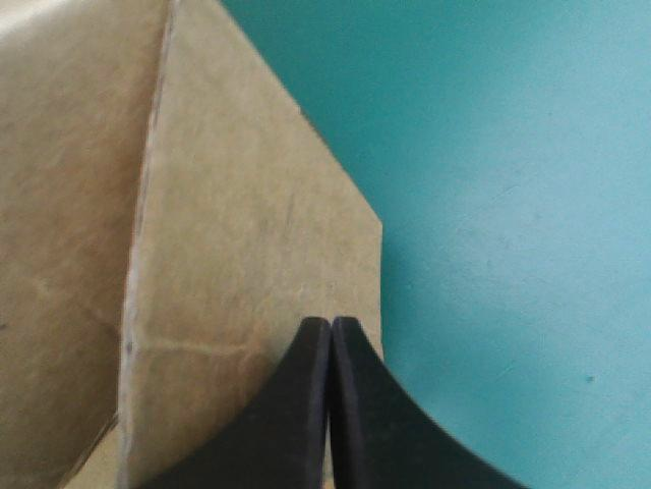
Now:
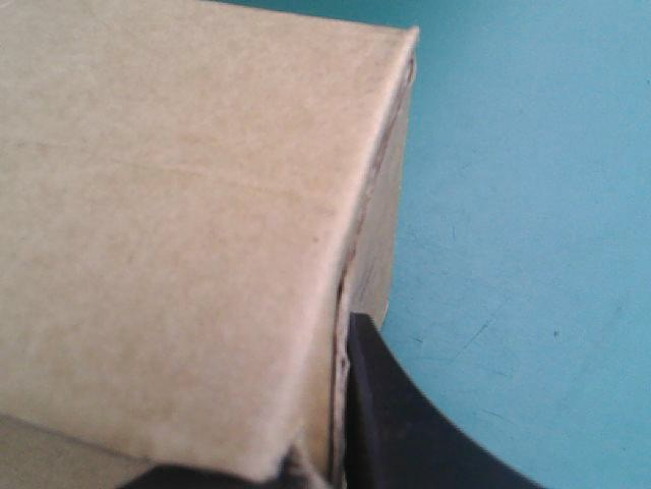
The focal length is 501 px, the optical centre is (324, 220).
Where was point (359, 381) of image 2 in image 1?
on the gripper
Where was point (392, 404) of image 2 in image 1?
on the gripper
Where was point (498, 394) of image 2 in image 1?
[500, 443]
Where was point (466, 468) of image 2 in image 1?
on the gripper
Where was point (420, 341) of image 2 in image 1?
[428, 381]
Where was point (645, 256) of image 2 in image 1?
out of view
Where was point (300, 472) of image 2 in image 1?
on the gripper
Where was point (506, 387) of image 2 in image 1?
[508, 437]
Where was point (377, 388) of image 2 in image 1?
on the gripper
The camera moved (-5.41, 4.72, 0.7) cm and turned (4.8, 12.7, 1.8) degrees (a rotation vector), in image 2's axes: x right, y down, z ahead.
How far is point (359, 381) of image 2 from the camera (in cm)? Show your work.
Match in image 1: it moves with the camera, so can't triangulate
Estimated depth ≈ 8.9 cm
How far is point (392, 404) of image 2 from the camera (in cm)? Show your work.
Match in image 1: it moves with the camera, so can't triangulate
Estimated depth ≈ 8.2 cm
